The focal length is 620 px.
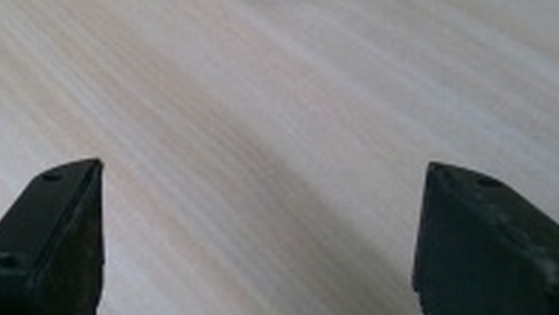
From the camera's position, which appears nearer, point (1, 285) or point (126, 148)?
point (1, 285)

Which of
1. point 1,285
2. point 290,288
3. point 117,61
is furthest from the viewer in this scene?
point 117,61

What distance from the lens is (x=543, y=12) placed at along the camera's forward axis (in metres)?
0.16

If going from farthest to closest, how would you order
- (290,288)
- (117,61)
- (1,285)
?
(117,61)
(290,288)
(1,285)

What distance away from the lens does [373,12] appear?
0.17 m

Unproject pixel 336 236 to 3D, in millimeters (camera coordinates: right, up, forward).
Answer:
(13, -19, 153)

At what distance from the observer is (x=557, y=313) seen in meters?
0.07

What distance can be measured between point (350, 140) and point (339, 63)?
0.02 m

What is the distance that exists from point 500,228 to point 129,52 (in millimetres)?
122

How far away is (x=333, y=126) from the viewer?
16.0cm

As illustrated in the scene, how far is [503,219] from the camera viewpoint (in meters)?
0.08

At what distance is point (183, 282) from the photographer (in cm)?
15.5

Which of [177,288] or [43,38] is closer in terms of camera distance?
[177,288]

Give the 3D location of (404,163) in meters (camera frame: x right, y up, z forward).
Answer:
(0.030, -0.001, 0.156)

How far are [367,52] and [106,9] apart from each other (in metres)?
0.08

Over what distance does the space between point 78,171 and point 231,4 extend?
94 millimetres

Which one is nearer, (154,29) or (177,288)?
(177,288)

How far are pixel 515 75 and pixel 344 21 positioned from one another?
0.144 feet

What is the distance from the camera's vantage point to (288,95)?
0.16 m

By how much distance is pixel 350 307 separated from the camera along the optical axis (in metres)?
0.15

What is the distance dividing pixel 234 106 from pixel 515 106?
0.07m

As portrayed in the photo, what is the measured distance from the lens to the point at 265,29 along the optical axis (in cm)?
17.0

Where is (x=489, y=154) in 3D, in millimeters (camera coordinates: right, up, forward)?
(49, 1, 154)
